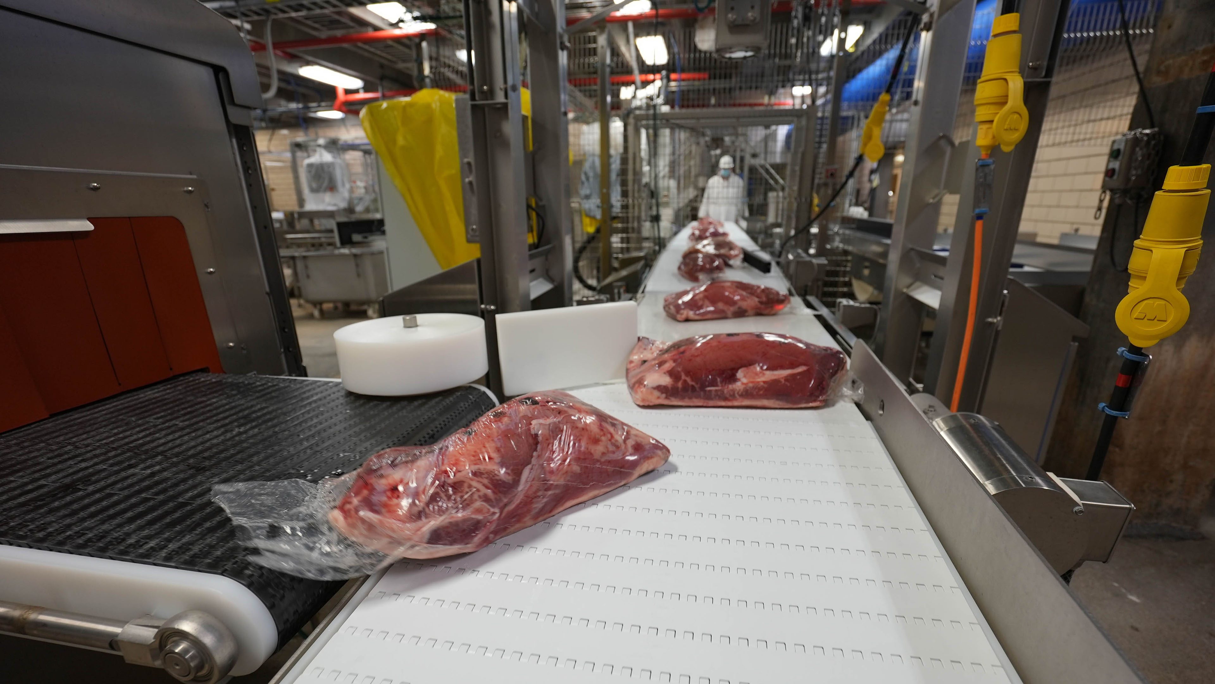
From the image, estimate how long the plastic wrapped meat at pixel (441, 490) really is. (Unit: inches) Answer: 20.0 in
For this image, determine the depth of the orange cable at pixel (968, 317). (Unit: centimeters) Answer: 96.7 cm
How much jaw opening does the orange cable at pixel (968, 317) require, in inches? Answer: 0.5 in
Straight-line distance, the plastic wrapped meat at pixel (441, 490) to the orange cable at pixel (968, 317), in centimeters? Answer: 90.1 cm
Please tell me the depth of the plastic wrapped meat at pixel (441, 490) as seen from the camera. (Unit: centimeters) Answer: 66.8 cm
